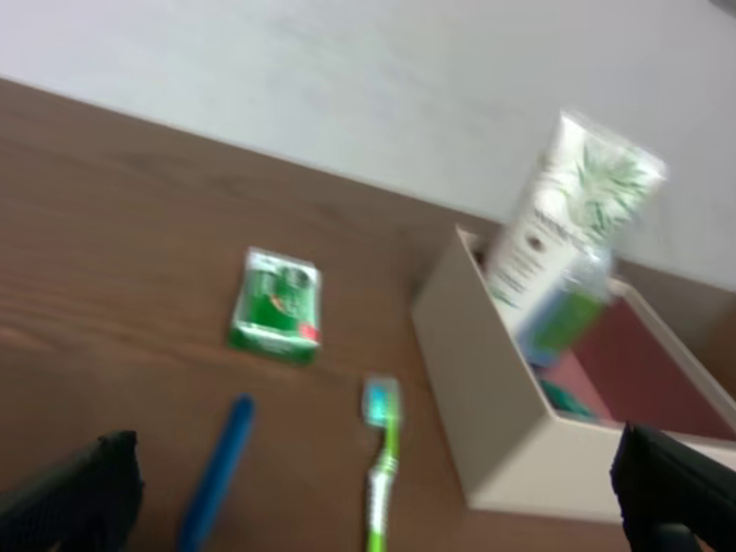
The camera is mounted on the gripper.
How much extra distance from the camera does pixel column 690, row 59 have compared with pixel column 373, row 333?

22.5 cm

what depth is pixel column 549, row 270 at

34.7 cm

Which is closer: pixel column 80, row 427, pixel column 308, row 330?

pixel column 80, row 427

